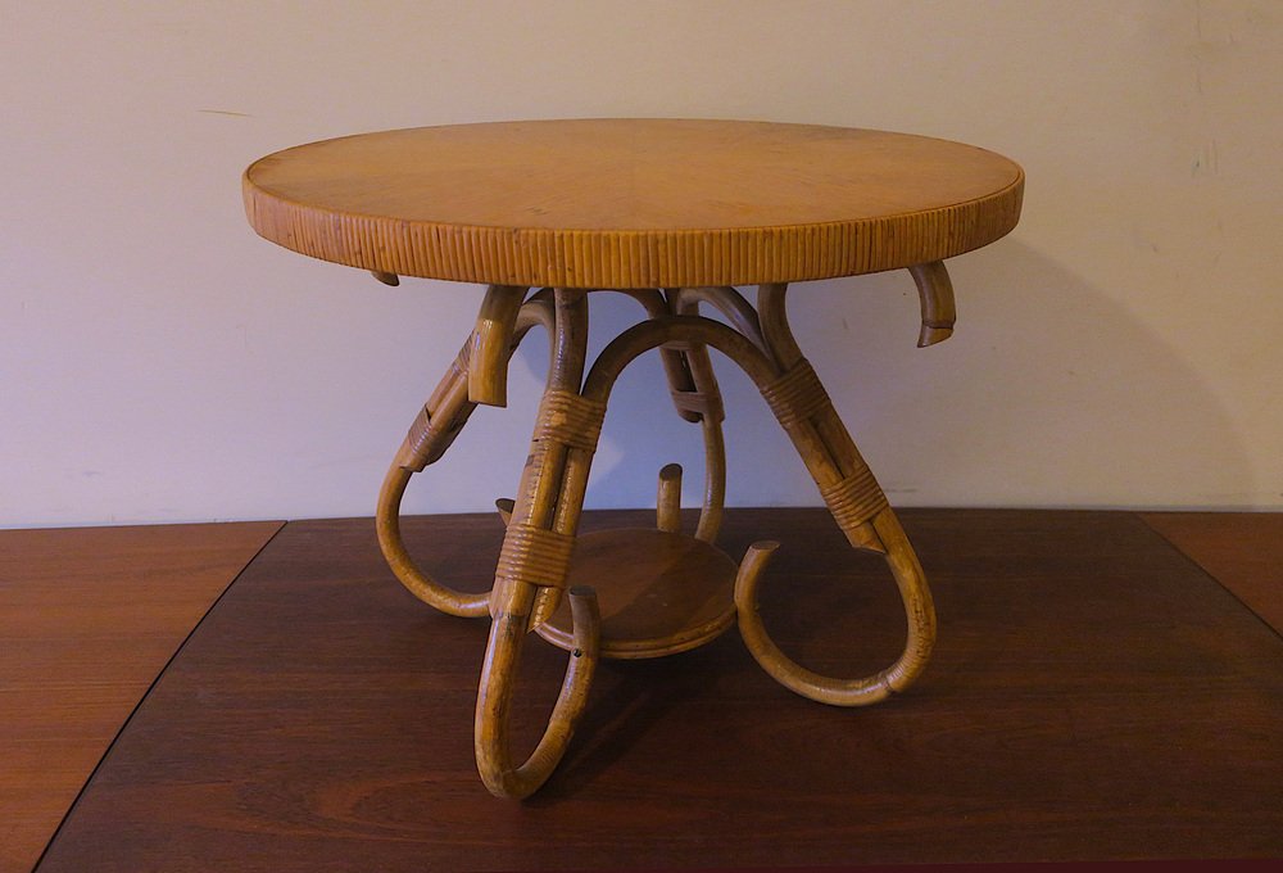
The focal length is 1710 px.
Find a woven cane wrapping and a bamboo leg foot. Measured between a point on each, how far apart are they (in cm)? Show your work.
Woven cane wrapping: pixel (535, 556), depth: about 124.7 cm
Bamboo leg foot: pixel (502, 700), depth: about 125.4 cm
Difference in the image plane: about 10.9 cm
Depth difference = 125.4 - 124.7 = 0.7 cm
Total distance = sqrt(difference in the image plane^2 + depth difference^2) = sqrt(10.9^2 + 0.7^2) = 10.9 cm
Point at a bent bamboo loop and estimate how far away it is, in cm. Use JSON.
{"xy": [823, 467], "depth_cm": 131.0}
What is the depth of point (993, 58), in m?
1.623
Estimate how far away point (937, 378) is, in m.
1.771
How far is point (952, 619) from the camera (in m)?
1.570
